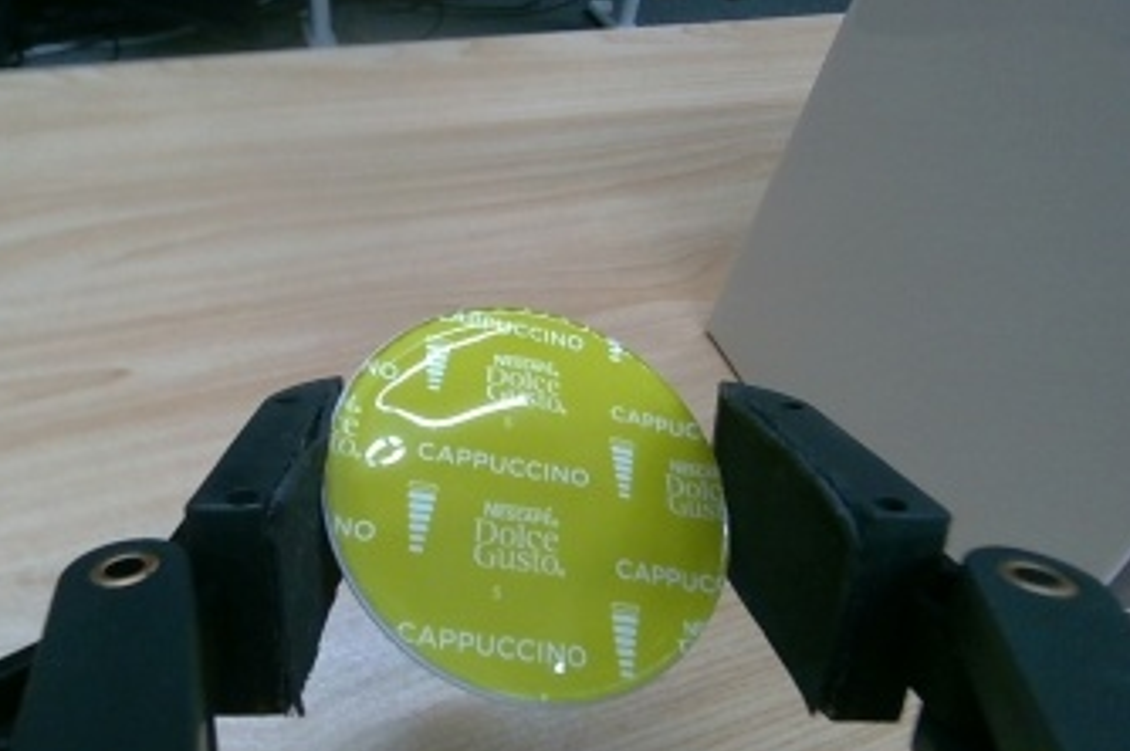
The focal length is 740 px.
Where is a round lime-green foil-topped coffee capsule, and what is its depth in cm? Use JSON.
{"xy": [529, 505], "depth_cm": 7.8}
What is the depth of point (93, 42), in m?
1.590
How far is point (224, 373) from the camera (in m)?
0.205
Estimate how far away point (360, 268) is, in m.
0.237
